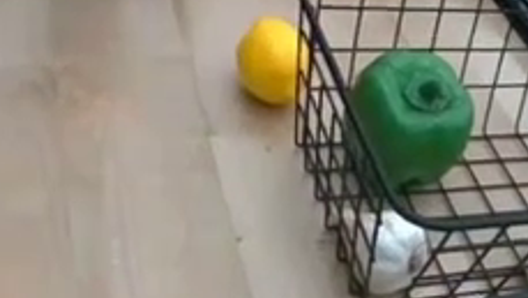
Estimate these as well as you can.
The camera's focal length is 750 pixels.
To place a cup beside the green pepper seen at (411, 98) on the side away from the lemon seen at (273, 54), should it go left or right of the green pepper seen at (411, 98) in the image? right
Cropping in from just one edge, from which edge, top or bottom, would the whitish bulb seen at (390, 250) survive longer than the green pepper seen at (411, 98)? top
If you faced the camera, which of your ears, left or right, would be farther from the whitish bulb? right
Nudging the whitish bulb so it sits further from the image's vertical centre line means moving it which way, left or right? right
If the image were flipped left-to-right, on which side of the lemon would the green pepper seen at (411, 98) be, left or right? left
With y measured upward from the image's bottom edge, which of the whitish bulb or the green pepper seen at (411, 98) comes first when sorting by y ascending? the whitish bulb
